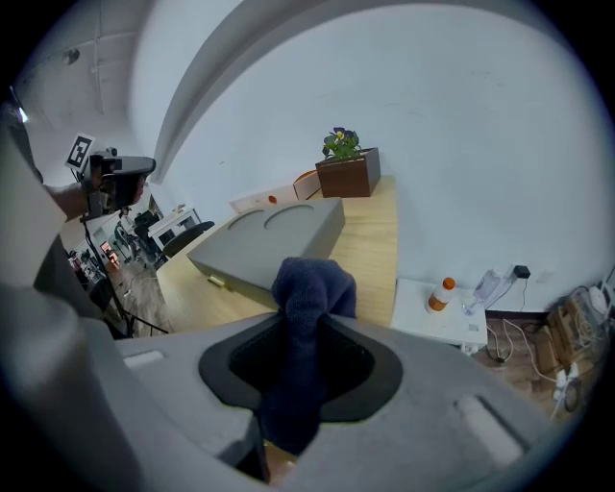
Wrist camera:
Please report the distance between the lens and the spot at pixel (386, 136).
I'd estimate 0.36 meters.
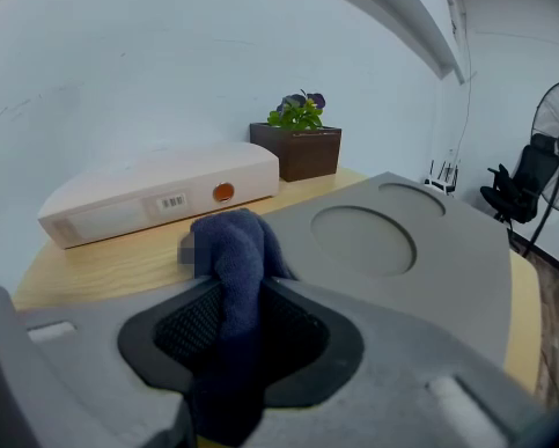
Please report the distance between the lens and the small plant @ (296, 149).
I'd estimate 0.30 meters.
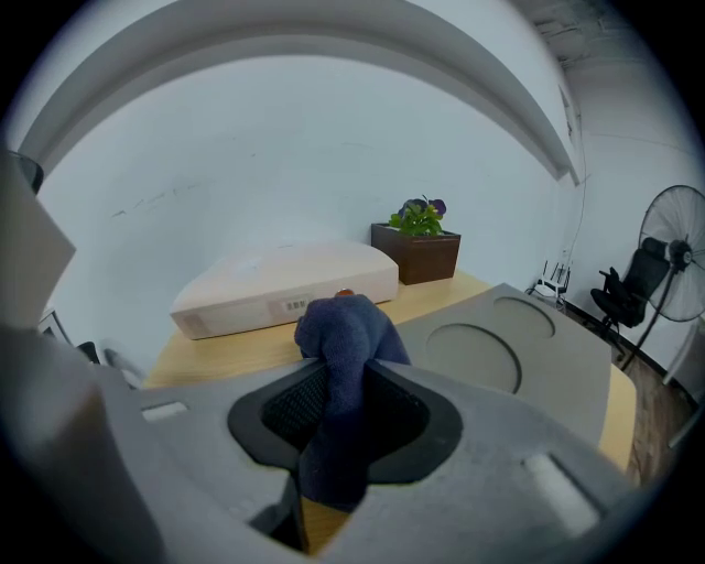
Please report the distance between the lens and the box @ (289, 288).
I'd estimate 0.20 meters.
